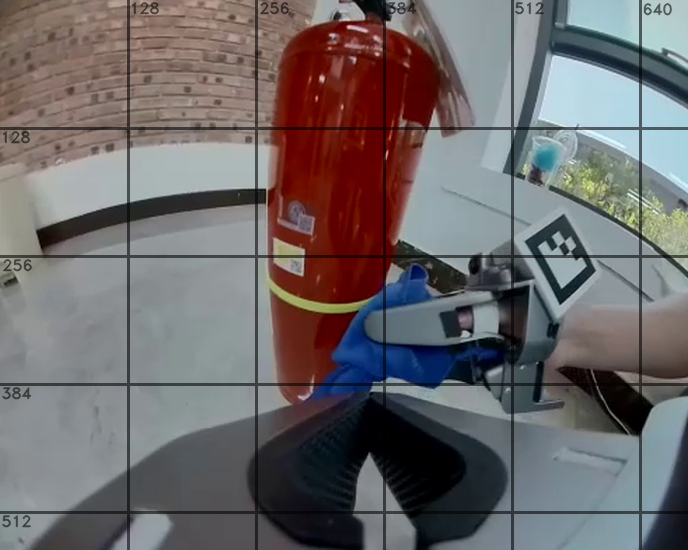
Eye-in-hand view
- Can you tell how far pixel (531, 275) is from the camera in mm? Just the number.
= 109
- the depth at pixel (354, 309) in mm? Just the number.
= 187
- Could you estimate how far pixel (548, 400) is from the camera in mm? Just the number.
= 110
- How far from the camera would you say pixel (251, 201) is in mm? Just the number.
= 1176
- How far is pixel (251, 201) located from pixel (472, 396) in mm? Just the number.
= 1335
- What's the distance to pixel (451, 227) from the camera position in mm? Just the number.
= 560
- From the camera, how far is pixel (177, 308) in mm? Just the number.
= 408
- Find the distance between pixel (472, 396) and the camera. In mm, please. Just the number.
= 310
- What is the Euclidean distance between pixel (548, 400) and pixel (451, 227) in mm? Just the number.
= 531
